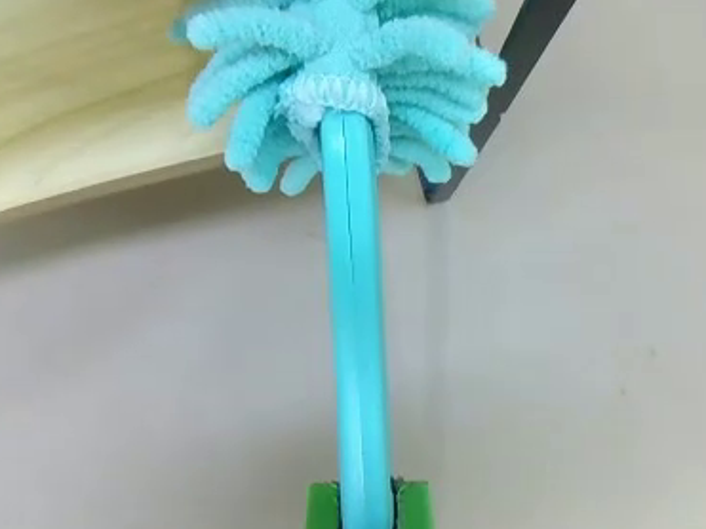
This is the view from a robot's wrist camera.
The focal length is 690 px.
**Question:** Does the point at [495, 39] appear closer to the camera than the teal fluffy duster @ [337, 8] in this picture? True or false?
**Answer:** false

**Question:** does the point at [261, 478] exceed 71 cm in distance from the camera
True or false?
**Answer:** false

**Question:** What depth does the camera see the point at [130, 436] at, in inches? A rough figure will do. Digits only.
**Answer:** 14

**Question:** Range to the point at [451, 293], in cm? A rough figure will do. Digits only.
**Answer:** 36

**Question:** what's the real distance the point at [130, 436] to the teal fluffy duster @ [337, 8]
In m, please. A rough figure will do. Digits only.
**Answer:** 0.29

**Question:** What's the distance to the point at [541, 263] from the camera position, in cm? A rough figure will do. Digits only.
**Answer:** 36

